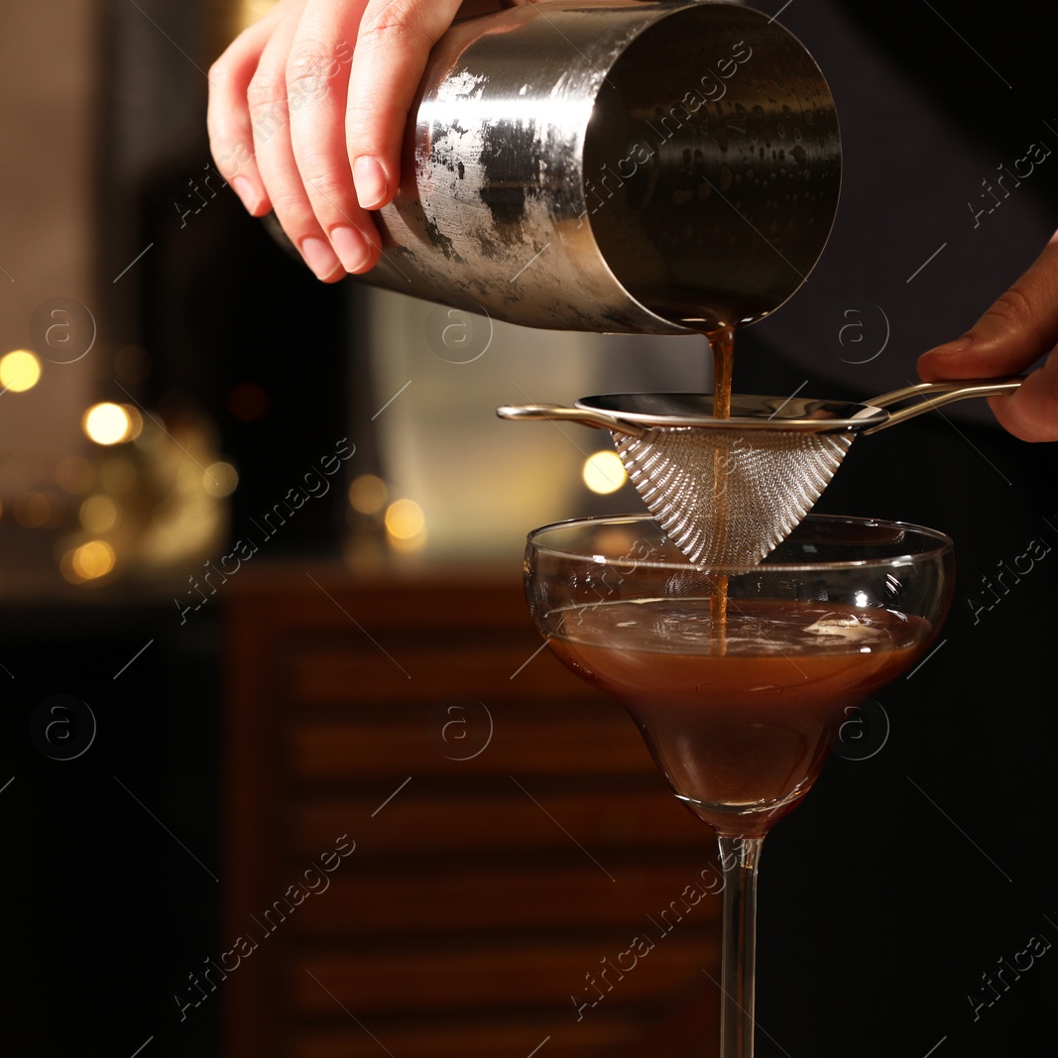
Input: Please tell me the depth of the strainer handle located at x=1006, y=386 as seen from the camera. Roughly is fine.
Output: 57 cm.
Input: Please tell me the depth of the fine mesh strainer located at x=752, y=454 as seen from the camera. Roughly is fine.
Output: 56 cm.
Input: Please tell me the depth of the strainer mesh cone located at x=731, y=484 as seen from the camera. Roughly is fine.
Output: 56 cm.
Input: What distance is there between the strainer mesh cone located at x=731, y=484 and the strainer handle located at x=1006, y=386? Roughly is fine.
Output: 7 cm.
